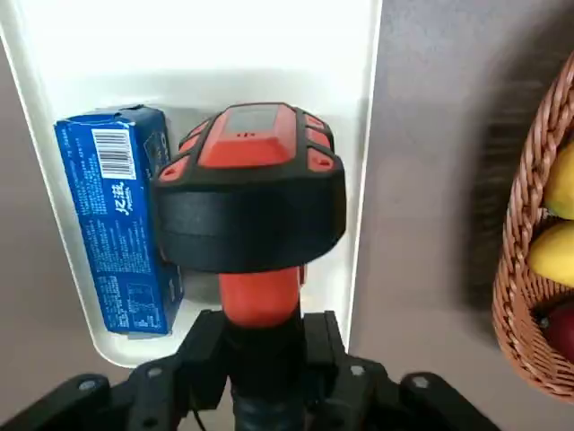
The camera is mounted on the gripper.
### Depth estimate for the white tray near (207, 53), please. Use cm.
25.0

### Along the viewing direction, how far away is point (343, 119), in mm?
265

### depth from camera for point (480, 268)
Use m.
0.316

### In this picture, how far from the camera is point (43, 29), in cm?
24.8

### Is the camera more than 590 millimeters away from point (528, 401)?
no

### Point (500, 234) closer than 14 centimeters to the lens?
no

